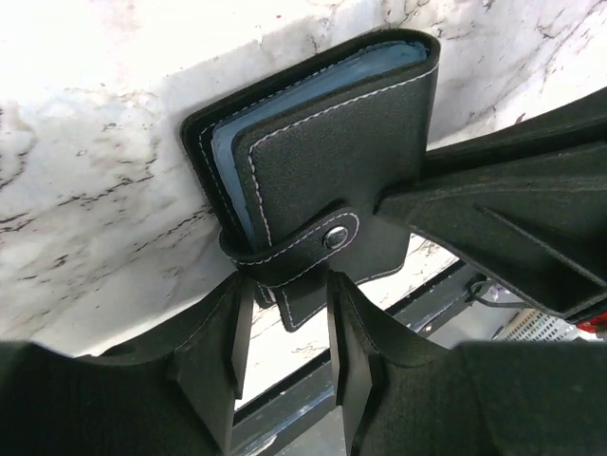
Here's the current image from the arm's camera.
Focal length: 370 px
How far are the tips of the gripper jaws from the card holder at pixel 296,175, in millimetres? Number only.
58
